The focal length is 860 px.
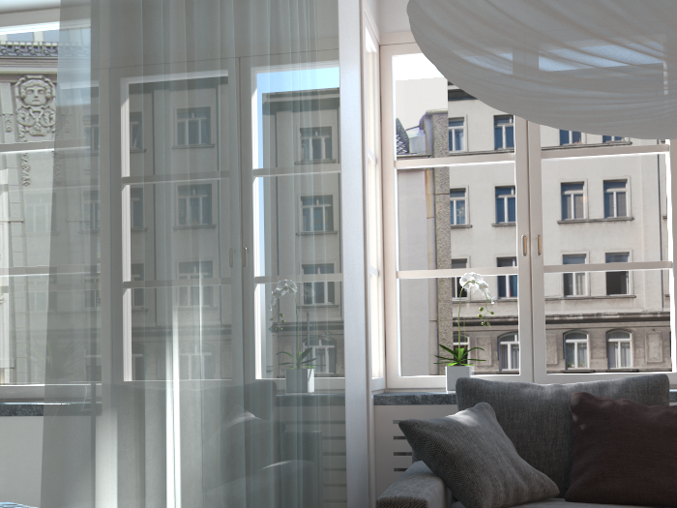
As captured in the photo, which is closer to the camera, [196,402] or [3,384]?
[3,384]

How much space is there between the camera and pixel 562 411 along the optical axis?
3193 millimetres

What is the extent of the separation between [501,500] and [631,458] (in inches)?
20.2

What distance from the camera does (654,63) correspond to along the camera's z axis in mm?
1496

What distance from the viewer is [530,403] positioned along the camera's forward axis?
3242 mm

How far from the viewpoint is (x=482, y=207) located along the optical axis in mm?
61314

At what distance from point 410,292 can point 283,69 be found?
196 ft

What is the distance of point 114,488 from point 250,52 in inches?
47.1

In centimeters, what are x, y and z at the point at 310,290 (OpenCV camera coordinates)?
(-8, 11, 264)

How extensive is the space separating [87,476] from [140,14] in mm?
785

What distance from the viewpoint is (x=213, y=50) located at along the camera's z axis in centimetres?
188

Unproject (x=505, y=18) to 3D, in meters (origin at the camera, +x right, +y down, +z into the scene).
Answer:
(0.28, -0.39, 1.46)

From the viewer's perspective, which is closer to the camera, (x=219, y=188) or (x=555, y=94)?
(x=555, y=94)

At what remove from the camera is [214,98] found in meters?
1.87

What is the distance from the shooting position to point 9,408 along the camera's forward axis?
1.06m

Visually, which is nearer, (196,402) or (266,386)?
(196,402)

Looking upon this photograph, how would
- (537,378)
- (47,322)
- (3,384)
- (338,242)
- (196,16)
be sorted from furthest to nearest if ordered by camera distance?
(537,378) → (338,242) → (196,16) → (47,322) → (3,384)

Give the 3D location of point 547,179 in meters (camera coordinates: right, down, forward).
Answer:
(14.44, -5.09, 59.31)

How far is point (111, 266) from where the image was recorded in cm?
135

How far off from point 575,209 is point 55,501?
59.5 m

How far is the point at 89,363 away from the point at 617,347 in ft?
190

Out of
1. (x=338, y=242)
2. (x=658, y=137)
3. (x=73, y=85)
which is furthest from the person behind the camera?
(x=338, y=242)

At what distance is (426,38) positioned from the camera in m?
1.68
